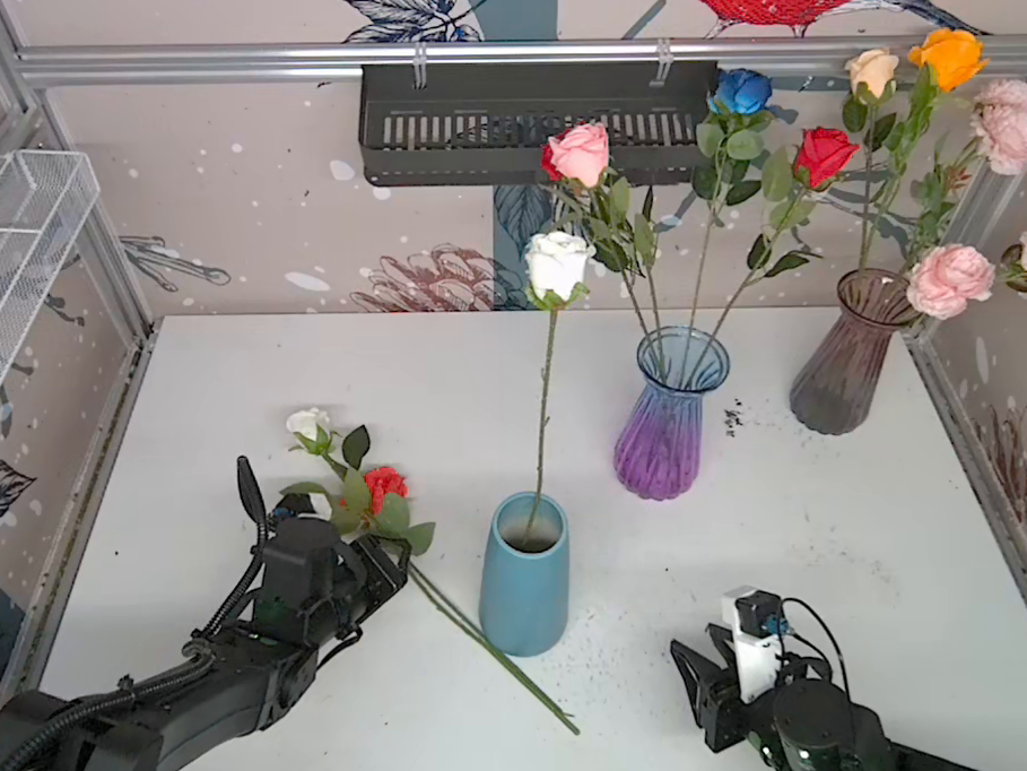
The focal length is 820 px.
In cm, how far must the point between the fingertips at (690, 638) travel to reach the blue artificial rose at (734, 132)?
51.7
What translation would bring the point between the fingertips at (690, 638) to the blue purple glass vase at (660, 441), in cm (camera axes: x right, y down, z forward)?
3.0, -17.6, 28.7
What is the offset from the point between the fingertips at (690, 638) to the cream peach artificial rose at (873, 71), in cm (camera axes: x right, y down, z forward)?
22.3, -59.4, 9.0
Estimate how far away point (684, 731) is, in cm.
85.4
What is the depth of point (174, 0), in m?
0.93
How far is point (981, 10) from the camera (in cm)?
93.6
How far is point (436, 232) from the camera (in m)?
1.20
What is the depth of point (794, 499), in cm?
104.4
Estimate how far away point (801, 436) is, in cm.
110.6
